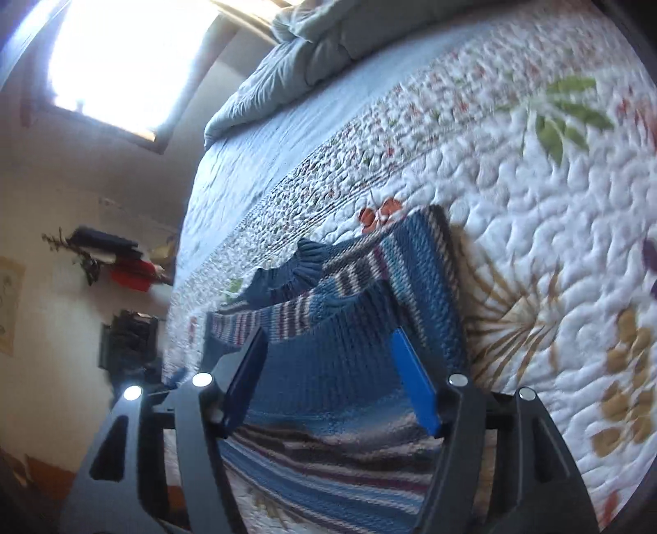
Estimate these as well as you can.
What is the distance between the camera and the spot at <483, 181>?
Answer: 17.0 cm
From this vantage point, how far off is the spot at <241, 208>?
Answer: 64.6 cm
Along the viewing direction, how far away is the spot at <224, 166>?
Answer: 90.4 cm
